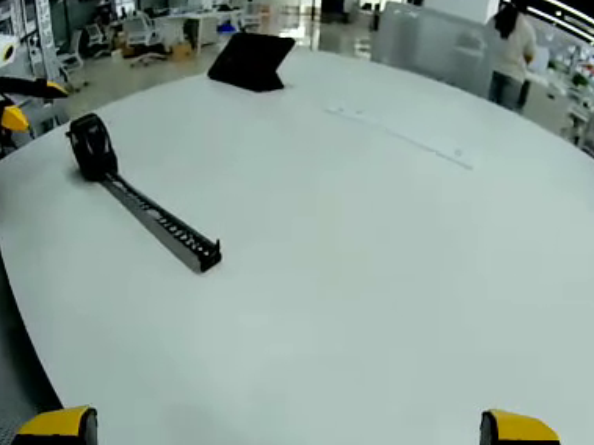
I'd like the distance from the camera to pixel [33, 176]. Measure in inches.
I'd say 15.8 inches.
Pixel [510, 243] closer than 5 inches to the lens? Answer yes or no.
No
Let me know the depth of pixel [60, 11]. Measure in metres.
3.187 metres or so.
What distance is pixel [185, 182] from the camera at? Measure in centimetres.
Somewhere near 38.0 centimetres.
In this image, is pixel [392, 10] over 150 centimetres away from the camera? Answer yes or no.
No
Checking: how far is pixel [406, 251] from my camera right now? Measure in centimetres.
31.1 centimetres or so.
